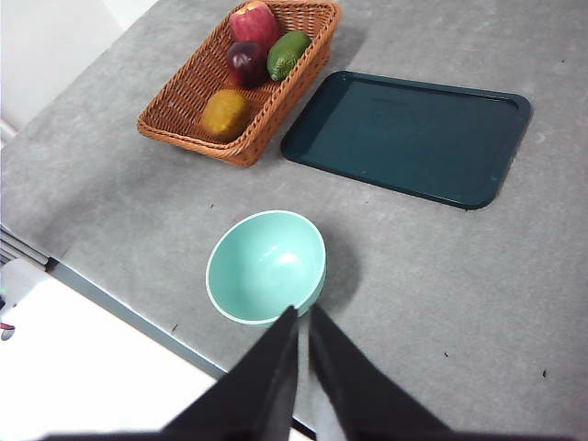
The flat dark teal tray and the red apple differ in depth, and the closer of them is the flat dark teal tray.
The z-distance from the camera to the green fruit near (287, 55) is 558 mm.
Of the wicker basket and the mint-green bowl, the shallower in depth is the mint-green bowl.
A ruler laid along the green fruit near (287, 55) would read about 74 mm.
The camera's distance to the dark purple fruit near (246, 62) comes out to 579 mm.
